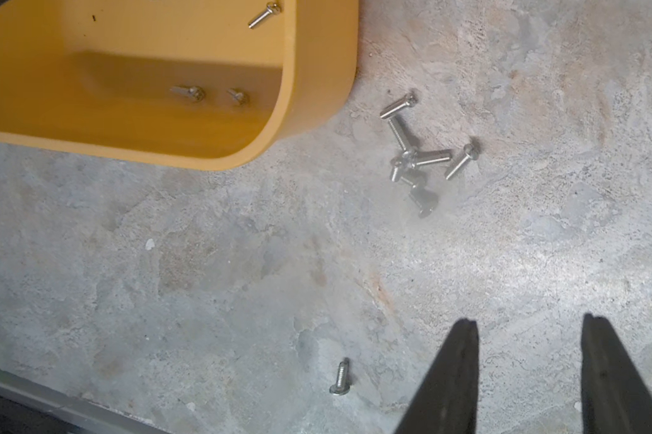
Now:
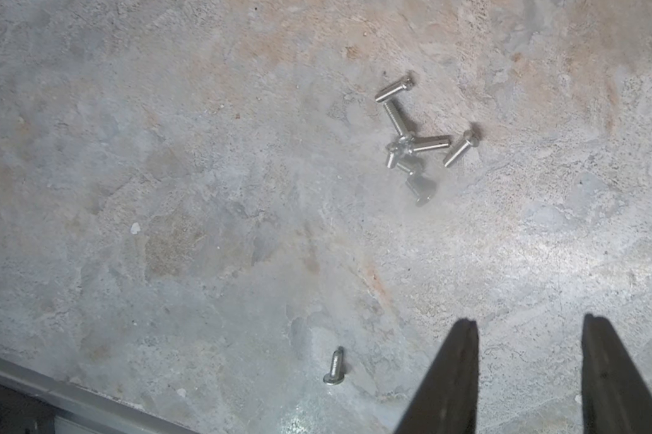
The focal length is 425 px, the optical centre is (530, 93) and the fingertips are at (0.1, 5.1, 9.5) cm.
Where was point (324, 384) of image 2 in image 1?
[330, 395]
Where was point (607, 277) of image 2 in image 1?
[603, 284]
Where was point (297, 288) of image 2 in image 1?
[304, 300]
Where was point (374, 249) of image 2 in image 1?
[379, 260]
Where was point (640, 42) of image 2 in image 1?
[629, 58]
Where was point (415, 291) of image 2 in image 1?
[418, 301]
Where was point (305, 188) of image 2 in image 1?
[313, 202]
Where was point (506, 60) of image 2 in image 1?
[503, 77]
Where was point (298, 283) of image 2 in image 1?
[306, 295]
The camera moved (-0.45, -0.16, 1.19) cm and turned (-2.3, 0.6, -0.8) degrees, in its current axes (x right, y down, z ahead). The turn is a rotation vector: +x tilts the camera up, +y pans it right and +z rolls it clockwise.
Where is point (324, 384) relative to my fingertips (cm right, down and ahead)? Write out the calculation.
In image 1: (330, 395)
Lens distortion: small
With the camera's turn undone = (330, 395) rotated by (2.3, -0.6, 0.8) degrees = (326, 369)
Disparity in y = 369 - 384 = -15 px
Pixels from centre = 369 - 93 = 276 px
Depth = (focal length × move down - pixels from centre × move ahead) / disparity = (425 × (-0.16) - 276 × 1.19) / (-15) = (-68 - 328.44) / (-15) = -396.44 / (-15) = 26.4 cm
Right of the camera ≈ -12.8 cm
Down from the camera ≈ 16.8 cm
Offset = (right, down, depth) - fingertips = (-12.8, 16.8, 26.4) - (0.1, 5.1, 9.5) = (-12.9, 11.7, 16.9) cm
Would closing now pinch that exact spot? no
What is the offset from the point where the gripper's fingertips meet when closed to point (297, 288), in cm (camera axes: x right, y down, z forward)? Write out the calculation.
In image 1: (304, 300)
Lens distortion: small
With the camera's turn undone = (304, 300) rotated by (2.3, -0.6, 0.8) degrees = (300, 277)
Disparity in y = 277 - 288 = -11 px
Pixels from centre = 277 - 93 = 184 px
Depth = (focal length × move down - pixels from centre × move ahead) / disparity = (425 × (-0.16) - 184 × 1.19) / (-11) = (-68 - 218.96) / (-11) = -286.96 / (-11) = 26.1 cm
Right of the camera ≈ -14.3 cm
Down from the camera ≈ 11.1 cm
Offset = (right, down, depth) - fingertips = (-14.3, 11.1, 26.1) - (0.1, 5.1, 9.5) = (-14.4, 6.0, 16.6) cm
Would closing now pinch that exact spot? no
